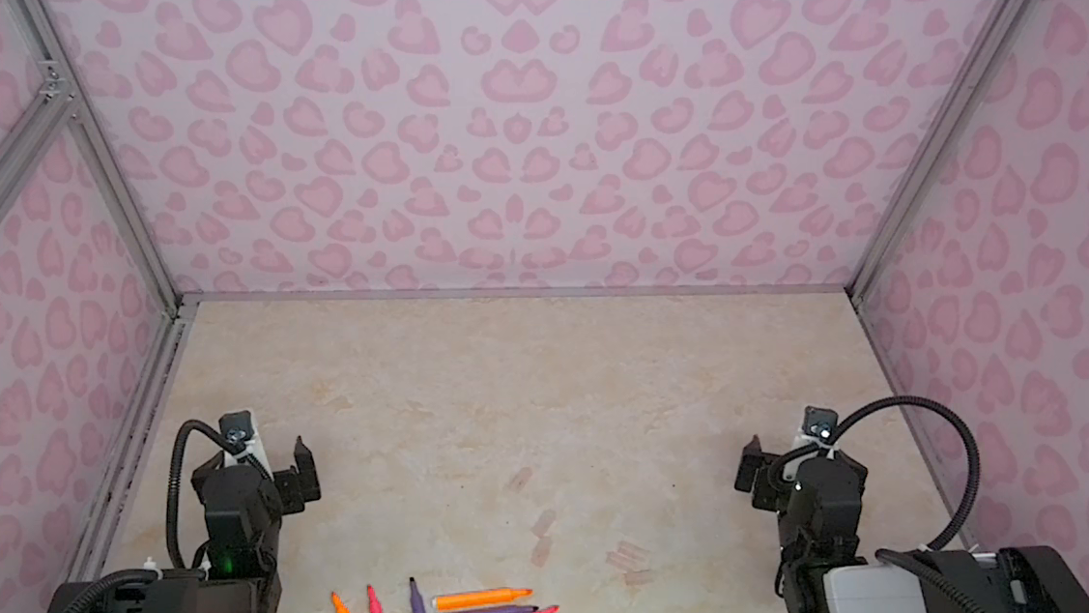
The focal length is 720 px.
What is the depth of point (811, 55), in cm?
95.4
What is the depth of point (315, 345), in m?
1.18
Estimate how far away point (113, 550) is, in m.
0.97
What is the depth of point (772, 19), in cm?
92.1
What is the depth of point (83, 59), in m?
0.94
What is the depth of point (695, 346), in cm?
117.3
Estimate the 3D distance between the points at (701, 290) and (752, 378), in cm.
20.3
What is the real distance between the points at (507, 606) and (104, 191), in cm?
82.1
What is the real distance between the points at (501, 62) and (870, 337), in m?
0.78
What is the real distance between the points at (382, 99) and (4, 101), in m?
0.46
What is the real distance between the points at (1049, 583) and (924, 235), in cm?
76.7
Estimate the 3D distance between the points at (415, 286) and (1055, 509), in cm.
94.3
